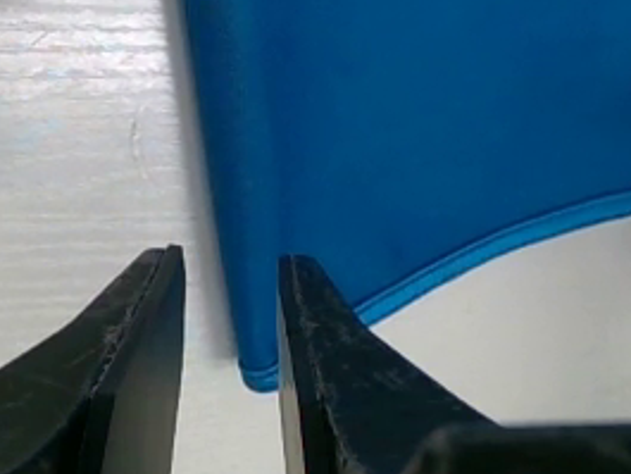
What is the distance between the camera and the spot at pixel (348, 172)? 24.9 centimetres
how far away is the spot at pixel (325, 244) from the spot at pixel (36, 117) 9.1 centimetres
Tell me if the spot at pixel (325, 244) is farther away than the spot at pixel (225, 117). yes
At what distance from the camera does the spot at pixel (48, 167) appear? 20.4 centimetres
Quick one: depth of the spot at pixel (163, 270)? 13.3 centimetres
